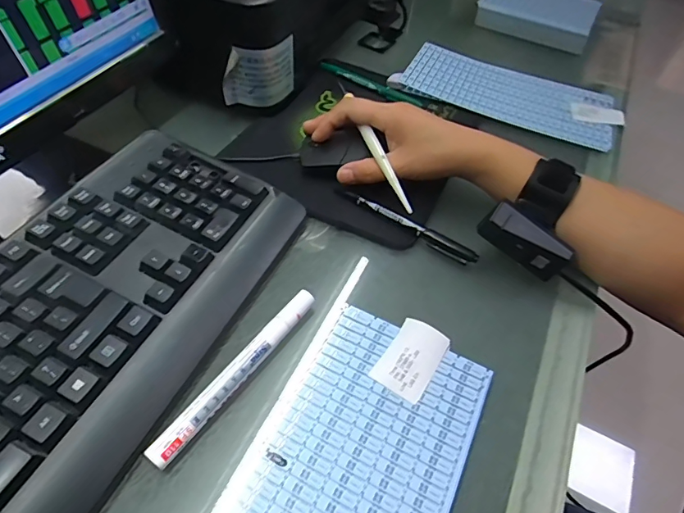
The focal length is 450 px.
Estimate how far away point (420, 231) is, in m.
0.386
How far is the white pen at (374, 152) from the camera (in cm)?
39.5
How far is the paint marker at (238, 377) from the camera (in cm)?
29.9
